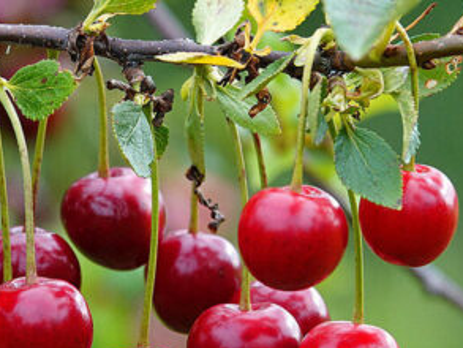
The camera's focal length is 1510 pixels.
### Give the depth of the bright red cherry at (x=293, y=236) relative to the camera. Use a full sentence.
In camera coordinates, the bright red cherry at (x=293, y=236) has a depth of 27.3 cm.

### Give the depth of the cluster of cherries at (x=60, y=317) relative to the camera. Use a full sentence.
In camera coordinates, the cluster of cherries at (x=60, y=317) has a depth of 27.3 cm.

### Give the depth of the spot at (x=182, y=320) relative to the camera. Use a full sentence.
In camera coordinates, the spot at (x=182, y=320) has a depth of 32.0 cm.

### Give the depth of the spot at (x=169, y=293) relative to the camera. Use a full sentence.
In camera coordinates, the spot at (x=169, y=293) has a depth of 31.8 cm.

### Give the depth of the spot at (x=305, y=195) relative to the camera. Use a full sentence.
In camera coordinates, the spot at (x=305, y=195) has a depth of 27.8 cm.

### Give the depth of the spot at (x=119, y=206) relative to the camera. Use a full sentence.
In camera coordinates, the spot at (x=119, y=206) has a depth of 31.8 cm.

